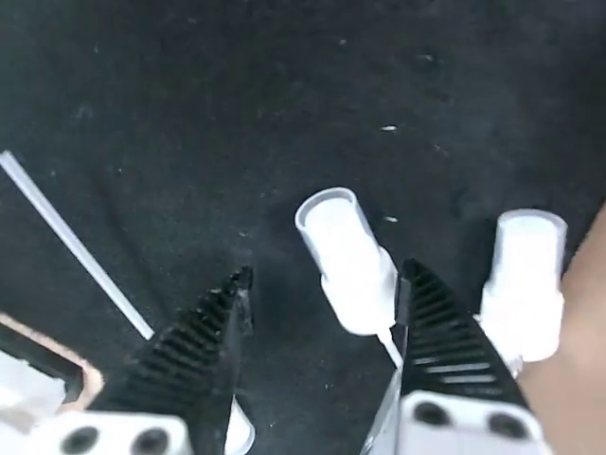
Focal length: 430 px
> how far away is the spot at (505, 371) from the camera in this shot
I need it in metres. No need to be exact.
0.09 metres
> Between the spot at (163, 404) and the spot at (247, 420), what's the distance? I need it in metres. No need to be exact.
0.11 metres
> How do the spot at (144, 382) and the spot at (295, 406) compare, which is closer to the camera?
the spot at (144, 382)
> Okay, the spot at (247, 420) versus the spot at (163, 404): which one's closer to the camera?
the spot at (163, 404)
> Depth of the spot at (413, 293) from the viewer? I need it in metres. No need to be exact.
0.11 metres
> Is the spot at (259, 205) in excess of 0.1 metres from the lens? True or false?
true
